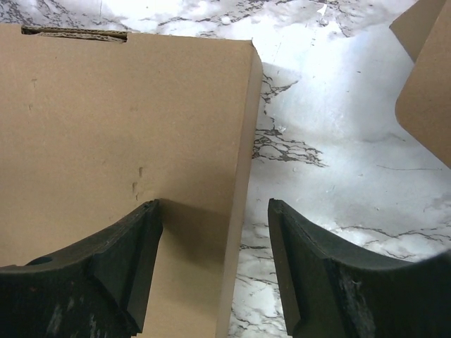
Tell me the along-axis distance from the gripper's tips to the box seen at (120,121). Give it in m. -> about 0.029 meters
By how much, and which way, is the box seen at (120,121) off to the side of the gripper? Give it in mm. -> left: 49 millimeters
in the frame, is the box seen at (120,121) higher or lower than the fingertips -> higher
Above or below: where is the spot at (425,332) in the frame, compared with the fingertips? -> below
